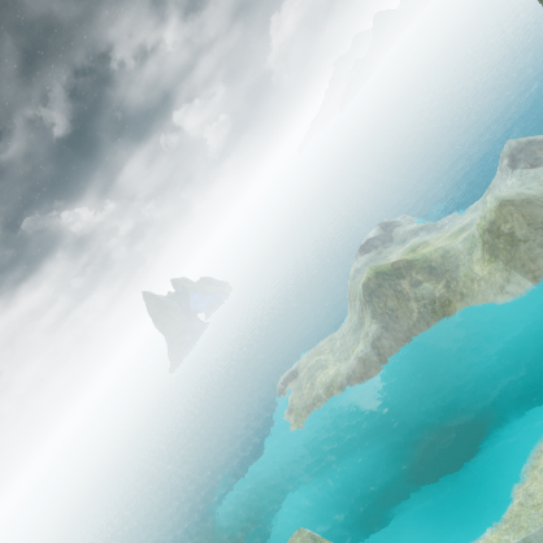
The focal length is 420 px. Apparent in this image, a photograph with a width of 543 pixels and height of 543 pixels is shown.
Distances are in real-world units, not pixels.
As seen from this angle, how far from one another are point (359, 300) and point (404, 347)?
1002cm

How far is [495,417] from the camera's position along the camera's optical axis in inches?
1372

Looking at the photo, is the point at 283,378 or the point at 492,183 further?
the point at 283,378

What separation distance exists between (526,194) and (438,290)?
11708mm

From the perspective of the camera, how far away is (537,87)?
3329 inches

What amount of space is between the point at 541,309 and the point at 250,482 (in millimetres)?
41968

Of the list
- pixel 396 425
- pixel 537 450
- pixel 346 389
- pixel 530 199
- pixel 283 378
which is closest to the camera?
pixel 537 450

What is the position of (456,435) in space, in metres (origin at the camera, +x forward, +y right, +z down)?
(38.17, 17.02, 15.34)

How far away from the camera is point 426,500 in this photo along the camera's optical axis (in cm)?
3163

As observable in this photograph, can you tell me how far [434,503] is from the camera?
101 ft

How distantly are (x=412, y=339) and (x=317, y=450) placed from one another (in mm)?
17316

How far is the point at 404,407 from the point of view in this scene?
43.3 m

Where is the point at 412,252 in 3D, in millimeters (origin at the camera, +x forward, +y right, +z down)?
(56936, 18662, -2158)

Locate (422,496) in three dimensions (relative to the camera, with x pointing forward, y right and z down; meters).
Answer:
(32.58, 12.10, 18.19)

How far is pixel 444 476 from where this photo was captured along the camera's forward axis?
33413mm

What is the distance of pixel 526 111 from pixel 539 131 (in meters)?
10.2

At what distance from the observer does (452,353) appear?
4181cm

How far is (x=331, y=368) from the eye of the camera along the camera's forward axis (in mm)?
54374

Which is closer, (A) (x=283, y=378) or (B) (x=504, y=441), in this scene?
(B) (x=504, y=441)

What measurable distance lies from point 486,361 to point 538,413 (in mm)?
9065

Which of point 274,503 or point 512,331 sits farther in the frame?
point 274,503

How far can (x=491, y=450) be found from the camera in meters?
29.9

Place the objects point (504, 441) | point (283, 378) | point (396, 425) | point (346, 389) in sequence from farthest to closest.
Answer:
point (283, 378) > point (346, 389) > point (396, 425) > point (504, 441)
